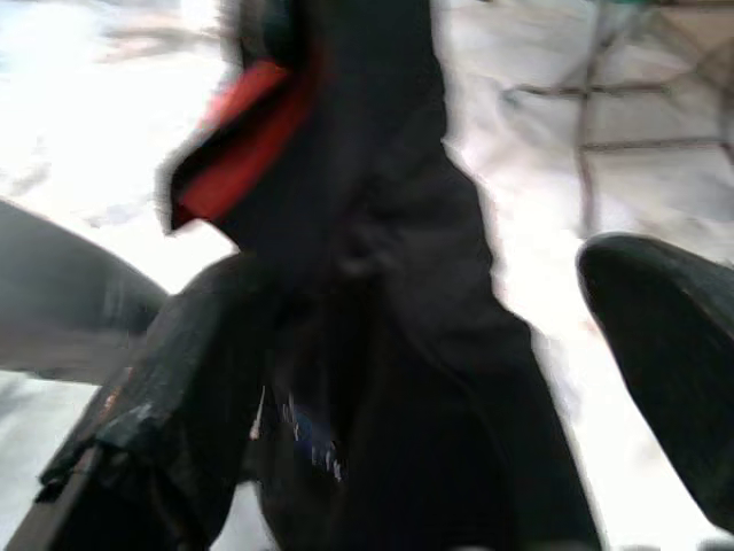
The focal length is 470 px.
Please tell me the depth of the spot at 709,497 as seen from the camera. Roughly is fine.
0.07 m.
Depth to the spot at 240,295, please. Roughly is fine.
0.08 m.
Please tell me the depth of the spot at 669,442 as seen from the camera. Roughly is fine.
0.08 m.
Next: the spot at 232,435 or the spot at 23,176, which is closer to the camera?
The spot at 232,435.
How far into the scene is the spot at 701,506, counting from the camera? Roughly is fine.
0.07 m.
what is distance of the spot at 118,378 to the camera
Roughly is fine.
0.06 m.
